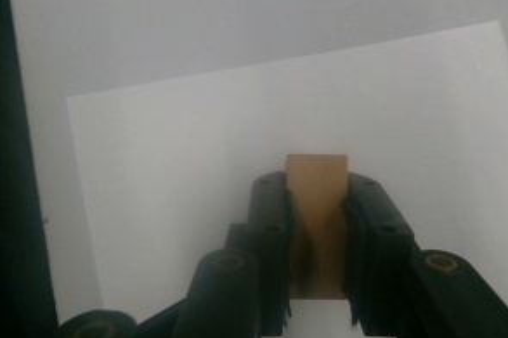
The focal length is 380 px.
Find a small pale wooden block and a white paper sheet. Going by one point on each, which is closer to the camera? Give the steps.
Small pale wooden block: at (316, 172), depth ≈ 9.4 cm
White paper sheet: at (406, 103), depth ≈ 12.6 cm
Comparison: 9.4 < 12.6
Answer: small pale wooden block
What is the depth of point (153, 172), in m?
0.12
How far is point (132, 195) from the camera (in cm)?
11.6
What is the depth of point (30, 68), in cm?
11.8
